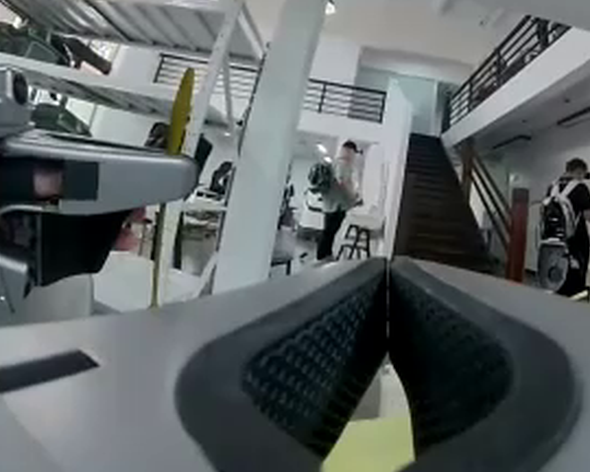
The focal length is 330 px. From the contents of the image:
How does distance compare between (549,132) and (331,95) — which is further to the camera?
(331,95)

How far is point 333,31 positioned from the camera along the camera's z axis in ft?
19.185

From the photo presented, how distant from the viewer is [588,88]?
2603mm

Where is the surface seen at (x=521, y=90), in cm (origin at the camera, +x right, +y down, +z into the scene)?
(272.5, -161.4, 308.5)

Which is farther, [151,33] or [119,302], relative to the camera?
[151,33]

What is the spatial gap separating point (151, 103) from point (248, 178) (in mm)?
590

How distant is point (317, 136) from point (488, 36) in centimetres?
441.3

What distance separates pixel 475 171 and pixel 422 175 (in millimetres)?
915

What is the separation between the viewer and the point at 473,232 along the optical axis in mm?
4324

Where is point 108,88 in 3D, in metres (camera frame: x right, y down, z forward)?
(-0.889, -0.590, 1.394)

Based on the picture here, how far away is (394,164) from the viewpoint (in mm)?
3435

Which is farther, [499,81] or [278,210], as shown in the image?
[499,81]

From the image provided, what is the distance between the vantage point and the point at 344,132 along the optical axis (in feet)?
20.504

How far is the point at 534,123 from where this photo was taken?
13.374 ft

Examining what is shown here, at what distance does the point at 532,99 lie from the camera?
2.915 metres

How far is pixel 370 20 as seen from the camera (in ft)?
18.580

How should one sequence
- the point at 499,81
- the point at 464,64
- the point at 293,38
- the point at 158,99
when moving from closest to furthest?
1. the point at 158,99
2. the point at 293,38
3. the point at 499,81
4. the point at 464,64

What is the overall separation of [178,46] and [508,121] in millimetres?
4401

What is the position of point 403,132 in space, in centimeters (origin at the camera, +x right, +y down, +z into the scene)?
(115.5, -108.8, 333.2)

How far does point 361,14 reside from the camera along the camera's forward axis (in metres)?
5.673

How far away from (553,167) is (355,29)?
4751 millimetres

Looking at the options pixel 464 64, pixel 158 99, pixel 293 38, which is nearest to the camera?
pixel 158 99

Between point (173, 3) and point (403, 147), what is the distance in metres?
2.738
